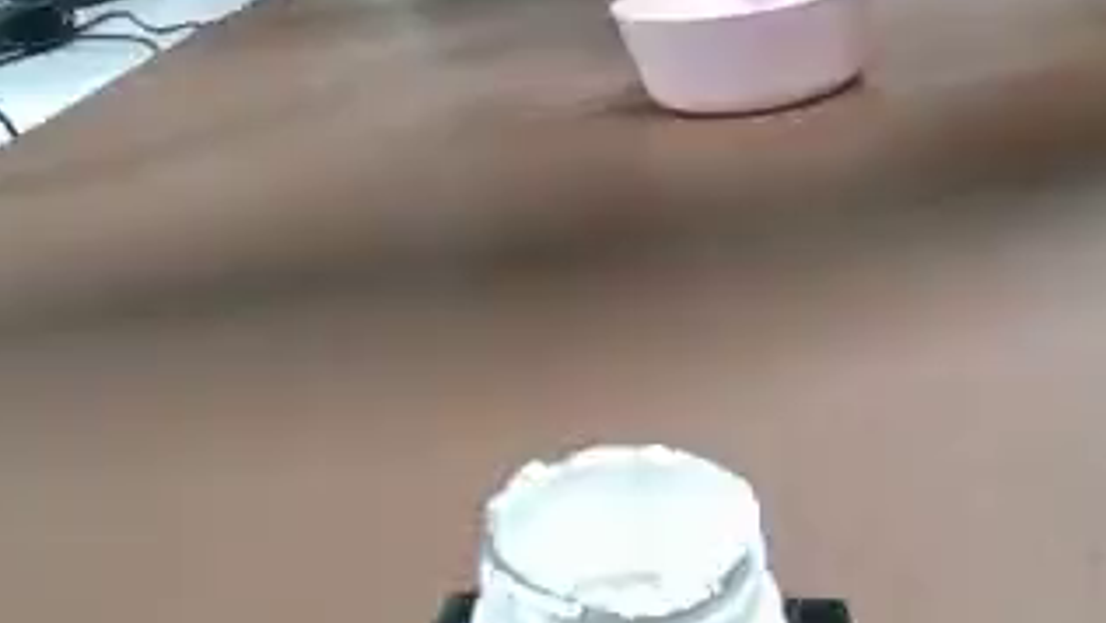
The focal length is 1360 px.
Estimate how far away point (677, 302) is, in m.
0.405
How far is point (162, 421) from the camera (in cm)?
38.0
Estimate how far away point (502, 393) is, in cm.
36.3
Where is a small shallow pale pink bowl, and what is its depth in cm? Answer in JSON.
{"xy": [729, 40], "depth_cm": 56.7}
